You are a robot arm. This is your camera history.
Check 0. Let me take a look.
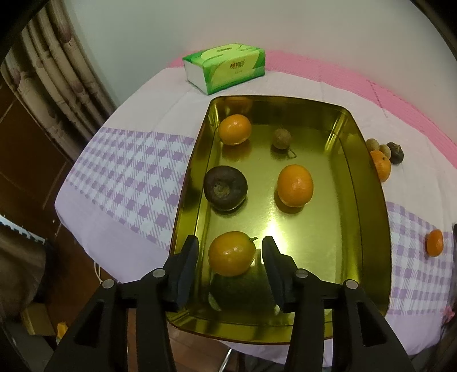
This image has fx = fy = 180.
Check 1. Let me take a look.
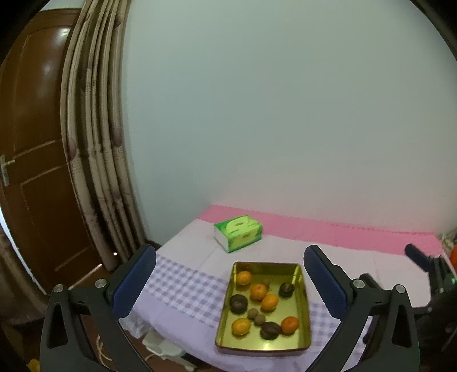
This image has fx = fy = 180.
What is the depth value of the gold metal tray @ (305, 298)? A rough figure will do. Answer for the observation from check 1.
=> 0.31 m
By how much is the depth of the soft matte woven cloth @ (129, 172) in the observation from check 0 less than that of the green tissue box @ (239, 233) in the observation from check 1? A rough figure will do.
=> 0.32 m
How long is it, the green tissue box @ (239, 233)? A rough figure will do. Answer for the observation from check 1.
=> 0.16 m
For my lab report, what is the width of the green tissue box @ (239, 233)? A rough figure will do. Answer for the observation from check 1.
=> 0.11 m
